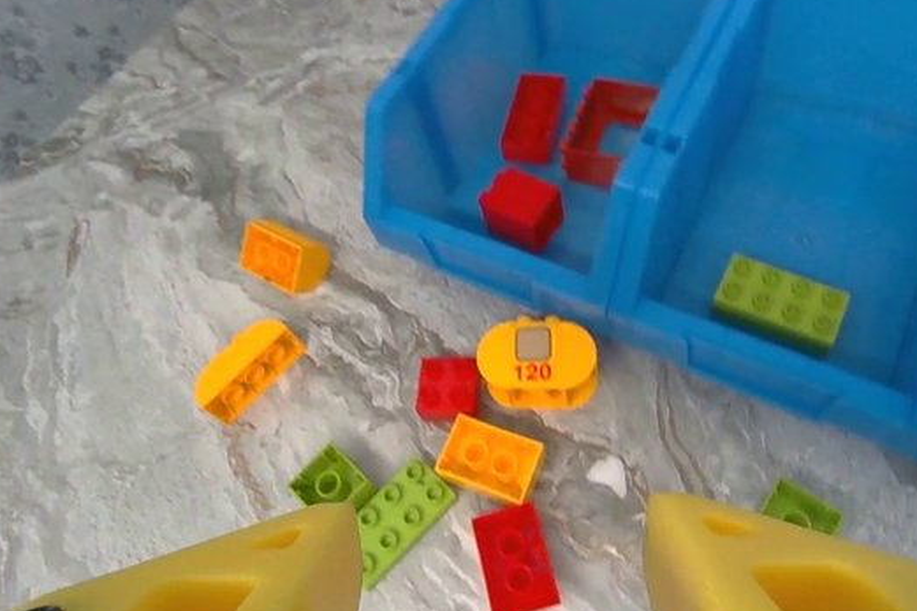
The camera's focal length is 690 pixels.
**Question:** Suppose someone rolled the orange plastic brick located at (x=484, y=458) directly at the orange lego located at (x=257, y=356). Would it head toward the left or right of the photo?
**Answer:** left

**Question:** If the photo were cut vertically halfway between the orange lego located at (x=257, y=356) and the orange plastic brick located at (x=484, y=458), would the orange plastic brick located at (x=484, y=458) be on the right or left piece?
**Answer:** right

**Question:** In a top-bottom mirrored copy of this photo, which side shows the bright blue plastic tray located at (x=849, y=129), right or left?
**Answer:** right

